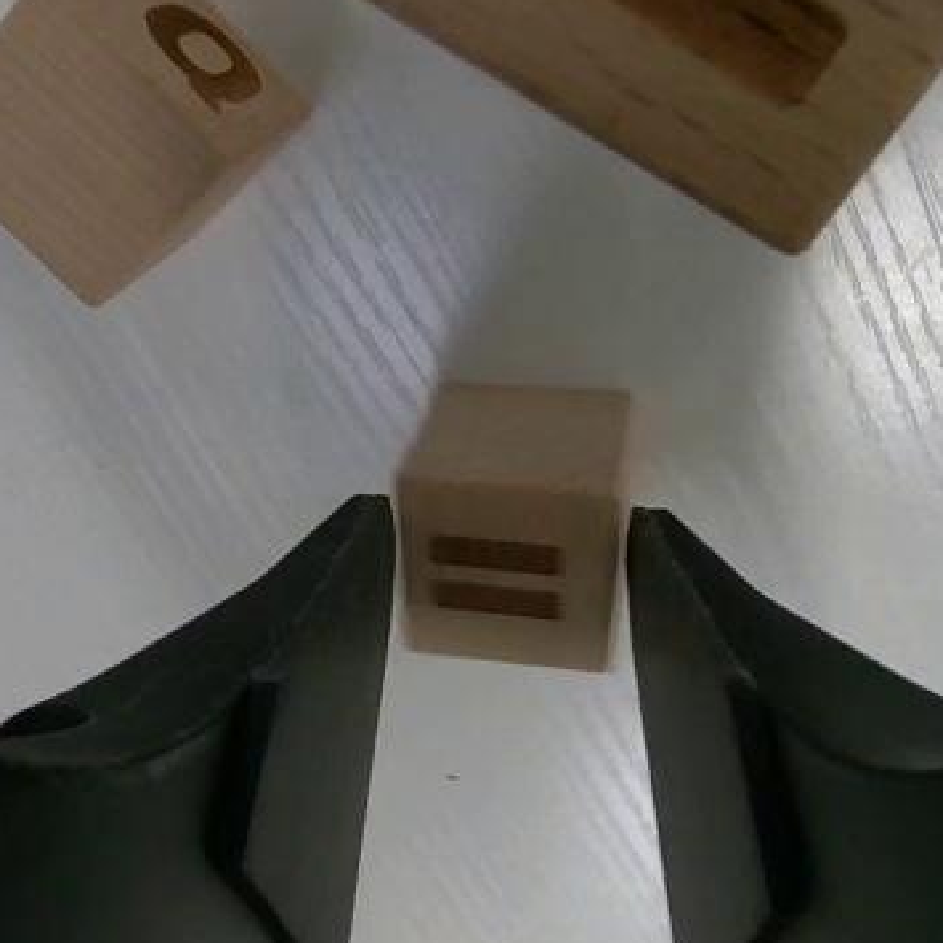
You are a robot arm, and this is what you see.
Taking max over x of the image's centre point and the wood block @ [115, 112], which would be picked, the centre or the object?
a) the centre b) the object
a
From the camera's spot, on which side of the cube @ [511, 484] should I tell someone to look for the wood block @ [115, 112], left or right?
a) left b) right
a
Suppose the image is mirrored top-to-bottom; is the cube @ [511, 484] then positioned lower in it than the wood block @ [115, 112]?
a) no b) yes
a
